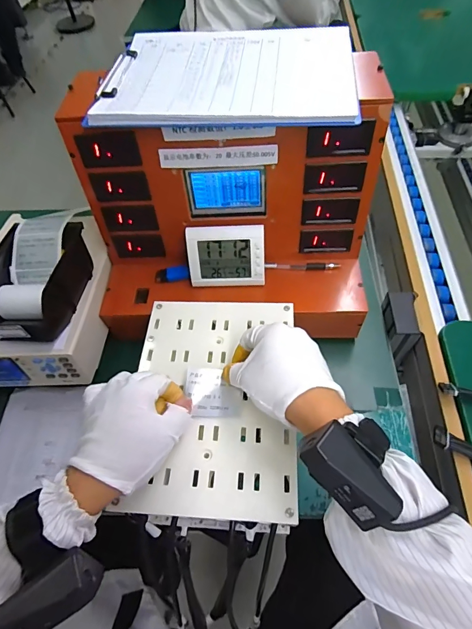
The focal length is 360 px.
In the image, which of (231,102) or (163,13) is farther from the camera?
(163,13)

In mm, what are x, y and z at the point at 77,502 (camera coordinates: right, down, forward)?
(-123, 145, 281)

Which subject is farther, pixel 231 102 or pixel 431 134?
pixel 431 134

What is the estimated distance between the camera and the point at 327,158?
0.464m

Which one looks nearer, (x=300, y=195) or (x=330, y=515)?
(x=330, y=515)

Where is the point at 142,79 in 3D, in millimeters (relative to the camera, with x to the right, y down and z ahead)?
(-119, -300, 463)

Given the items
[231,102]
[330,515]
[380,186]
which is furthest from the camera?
[380,186]

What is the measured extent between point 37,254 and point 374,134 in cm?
46.9

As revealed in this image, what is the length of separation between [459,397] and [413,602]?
33.2 centimetres

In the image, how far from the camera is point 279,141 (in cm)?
45.0

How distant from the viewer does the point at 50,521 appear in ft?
0.872

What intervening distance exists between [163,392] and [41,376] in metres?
0.257

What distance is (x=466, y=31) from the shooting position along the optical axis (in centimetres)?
124.4

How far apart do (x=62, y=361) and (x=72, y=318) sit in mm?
62

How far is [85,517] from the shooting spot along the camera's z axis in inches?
11.24

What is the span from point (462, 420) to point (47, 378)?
566mm

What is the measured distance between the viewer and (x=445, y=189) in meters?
1.308

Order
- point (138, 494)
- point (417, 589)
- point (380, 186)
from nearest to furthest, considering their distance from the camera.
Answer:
1. point (417, 589)
2. point (138, 494)
3. point (380, 186)

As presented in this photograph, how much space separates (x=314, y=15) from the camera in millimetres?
1018

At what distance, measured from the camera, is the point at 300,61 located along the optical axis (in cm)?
45.8

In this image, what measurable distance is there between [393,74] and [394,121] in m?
0.549

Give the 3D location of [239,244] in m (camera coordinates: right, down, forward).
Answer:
(0.005, -0.101, 0.521)

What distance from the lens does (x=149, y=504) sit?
334 millimetres
